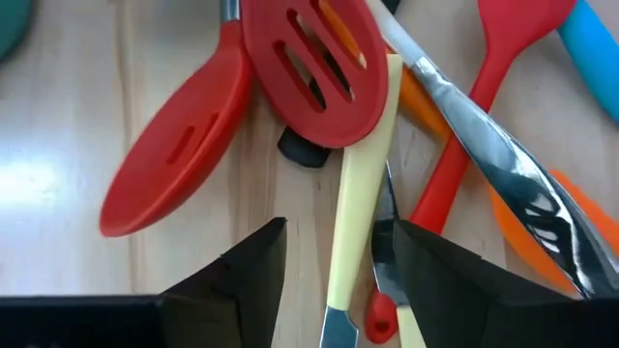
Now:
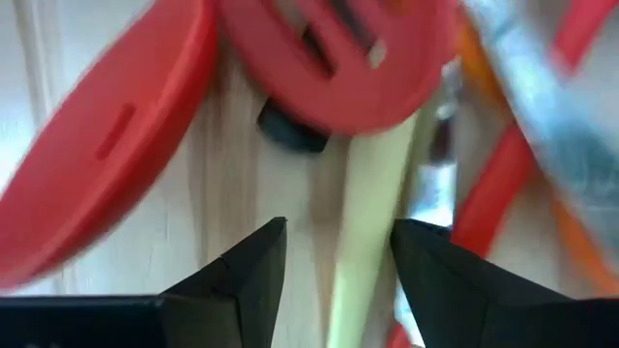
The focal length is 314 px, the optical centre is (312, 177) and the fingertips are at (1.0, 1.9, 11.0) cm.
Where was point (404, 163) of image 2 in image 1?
[382, 170]
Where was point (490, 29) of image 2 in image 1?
[432, 84]
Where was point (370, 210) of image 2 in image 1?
[356, 207]
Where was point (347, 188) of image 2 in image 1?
[340, 191]
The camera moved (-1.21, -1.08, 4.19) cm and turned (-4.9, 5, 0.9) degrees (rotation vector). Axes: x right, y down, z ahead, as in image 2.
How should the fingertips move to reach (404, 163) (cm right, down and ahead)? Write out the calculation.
Match in image 1: (382, 170)
Lens distortion: small
With the camera's turn undone = (382, 170) rotated by (4.9, -5, -0.9) degrees = (354, 142)
Disparity in x = 354 - 404 = -50 px
Pixels from centre = 354 - 312 = 42 px
Depth = (focal length * move right - pixels from centre * move ahead) / disparity = (314 * (-1.21) - 42 * 4.19) / (-50) = (-379.94 - 175.98) / (-50) = -555.92 / (-50) = 11.1 cm
Right of the camera = (x - centre x) * depth / focal length = (404 - 312) * 11.1 / 314 = 3.3 cm
Down from the camera = (y - centre y) * depth / focal length = (163 - 177) * 11.1 / 314 = -0.5 cm
Offset = (right, down, depth) - fingertips = (3.3, -0.5, 11.1) - (1.0, 1.9, 11.0) = (2.3, -2.4, 0.1) cm
Between the fingers? no
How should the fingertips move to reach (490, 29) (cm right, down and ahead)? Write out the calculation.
Match in image 1: (432, 84)
Lens distortion: small
With the camera's turn undone = (432, 84) rotated by (4.9, -5, -0.9) degrees = (403, 55)
Disparity in x = 403 - 490 = -87 px
Pixels from centre = 403 - 312 = 91 px
Depth = (focal length * move right - pixels from centre * move ahead) / disparity = (314 * (-1.21) - 91 * 4.19) / (-87) = (-379.94 - 381.29) / (-87) = -761.23 / (-87) = 8.7 cm
Right of the camera = (x - centre x) * depth / focal length = (490 - 312) * 8.7 / 314 = 4.9 cm
Down from the camera = (y - centre y) * depth / focal length = (29 - 177) * 8.7 / 314 = -4.1 cm
Offset = (right, down, depth) - fingertips = (4.9, -4.1, 8.7) - (1.0, 1.9, 11.0) = (3.9, -6.0, -2.3) cm
Between the fingers? no
